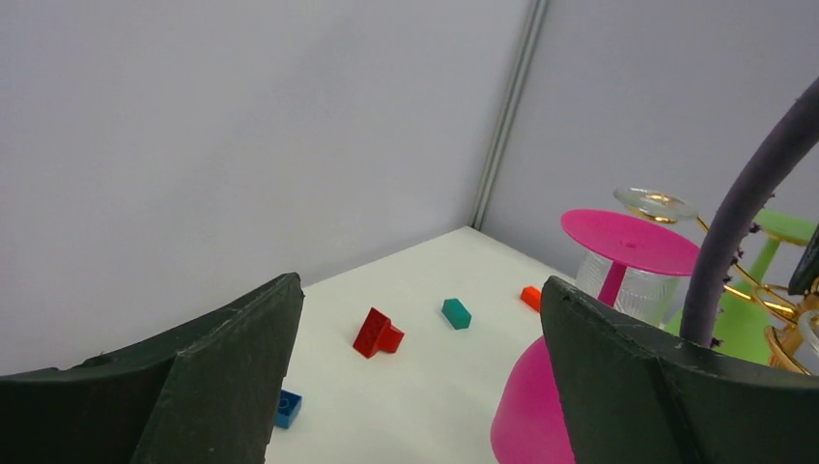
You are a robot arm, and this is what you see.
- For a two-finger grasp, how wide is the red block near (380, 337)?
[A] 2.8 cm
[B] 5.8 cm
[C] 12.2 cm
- [B] 5.8 cm
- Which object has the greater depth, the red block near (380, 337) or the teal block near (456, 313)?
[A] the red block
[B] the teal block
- [B] the teal block
